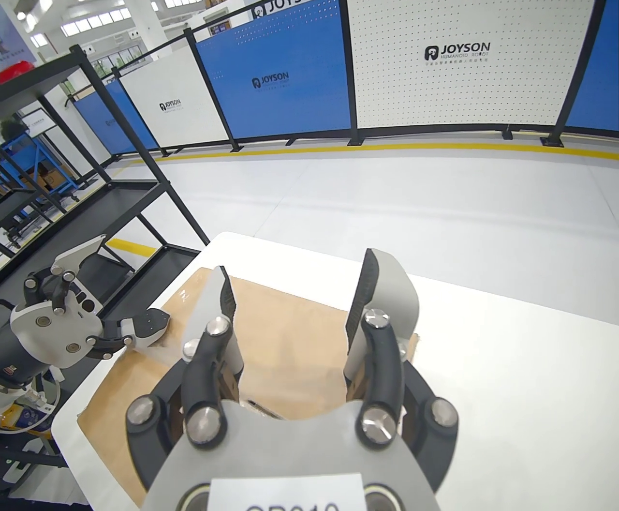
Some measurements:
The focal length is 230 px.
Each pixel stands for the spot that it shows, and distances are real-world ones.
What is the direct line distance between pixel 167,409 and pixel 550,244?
159.2cm.
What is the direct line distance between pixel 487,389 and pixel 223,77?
282.9cm.
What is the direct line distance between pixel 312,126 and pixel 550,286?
212.0cm.
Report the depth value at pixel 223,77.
217.3cm.
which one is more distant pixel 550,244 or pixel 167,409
Pixel 550,244.
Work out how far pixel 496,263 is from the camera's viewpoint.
105.8cm.
